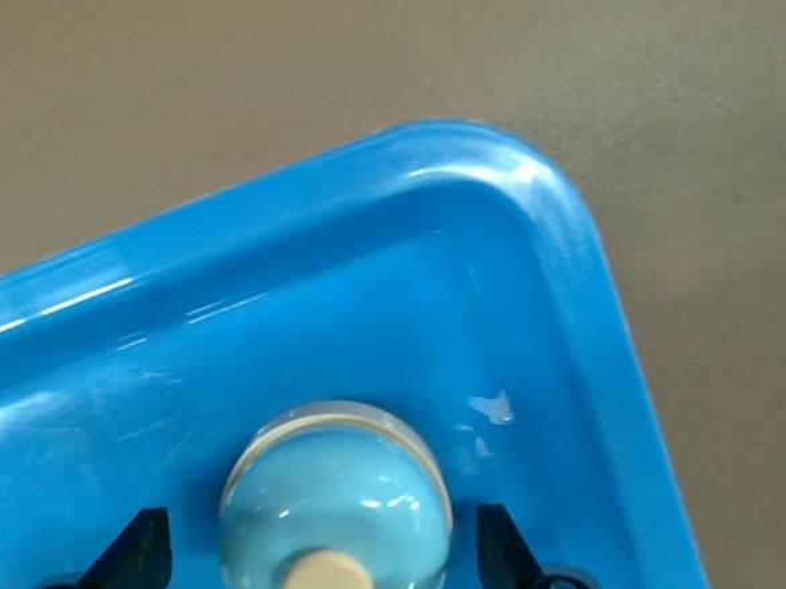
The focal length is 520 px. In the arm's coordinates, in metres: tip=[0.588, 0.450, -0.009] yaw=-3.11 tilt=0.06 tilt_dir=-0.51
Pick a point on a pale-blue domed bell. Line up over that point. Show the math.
Pale-blue domed bell: at (335, 533)
Spot straight below the gripper: (323, 515)
Error right in the picture: about 0.009 m
Error up in the picture: about 0.018 m (measured parallel to the ground, though from here the point appears below the landing spot)
Picture right, in the arm's axes = (cos(yaw), sin(yaw)) = (cos(-3.11), sin(-3.11)) = (-1.000, -0.032)
Picture up, in the arm's axes = (-sin(yaw), cos(yaw)) = (0.032, -1.000)
Move = error right * picture right + error up * picture up = 0.009 * (-1.000, -0.032) + 0.018 * (0.032, -1.000) = (-0.008, -0.018) m
Target = tip + move = (0.588, 0.450) + (-0.008, -0.018) = (0.580, 0.432) m
Length of the move = sqrt((-0.008)^2 + (-0.018)^2) = 0.01970 m
Lined up to begin with (within 0.02 m)? 0.01970 < 0.02, so yes
